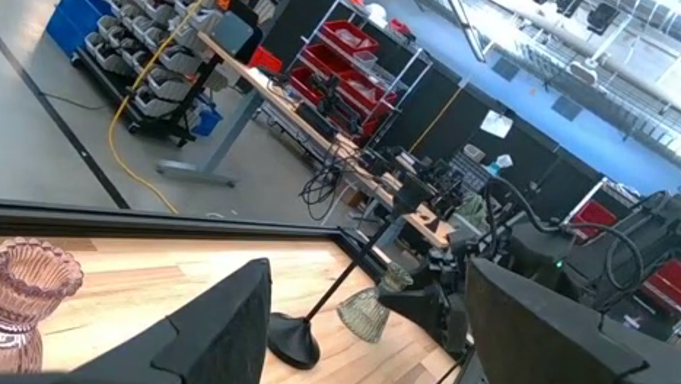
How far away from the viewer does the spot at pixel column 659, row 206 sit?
Maybe 0.65 metres.
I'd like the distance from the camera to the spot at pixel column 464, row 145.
Close to 4.59 metres.
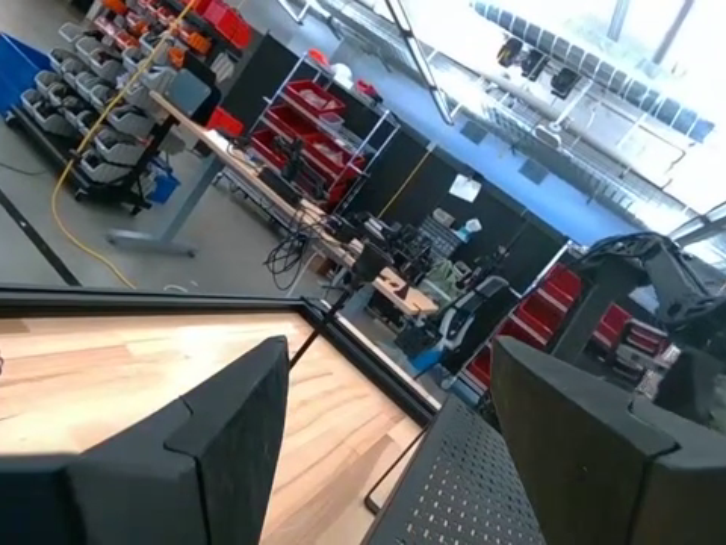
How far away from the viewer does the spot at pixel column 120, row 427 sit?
Maybe 0.34 metres.
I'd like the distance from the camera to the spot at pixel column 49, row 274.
Close to 2.00 metres.
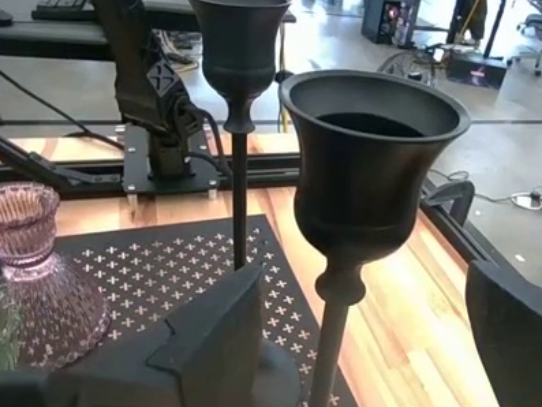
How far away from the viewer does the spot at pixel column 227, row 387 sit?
Maybe 0.08 metres.
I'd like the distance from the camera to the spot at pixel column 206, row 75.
Close to 0.15 metres.
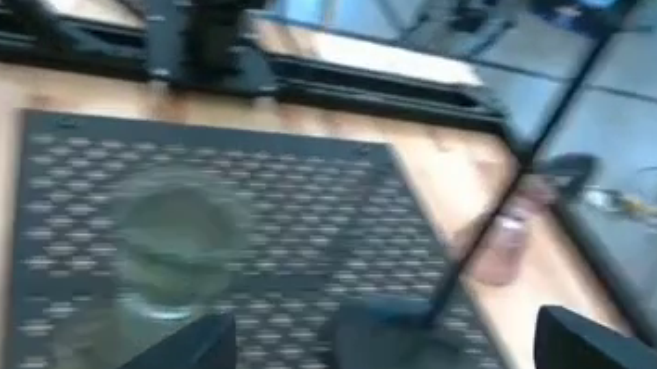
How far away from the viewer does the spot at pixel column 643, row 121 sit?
Maybe 3.35 metres.
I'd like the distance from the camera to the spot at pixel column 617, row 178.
Close to 2.73 metres.
